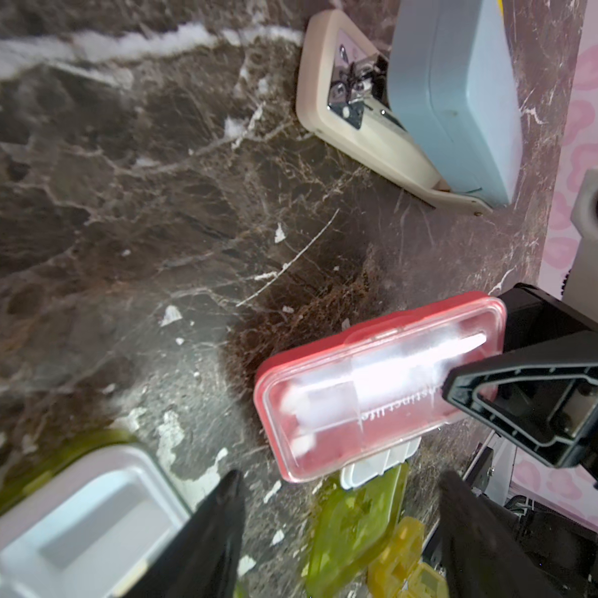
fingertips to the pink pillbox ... 5.6cm
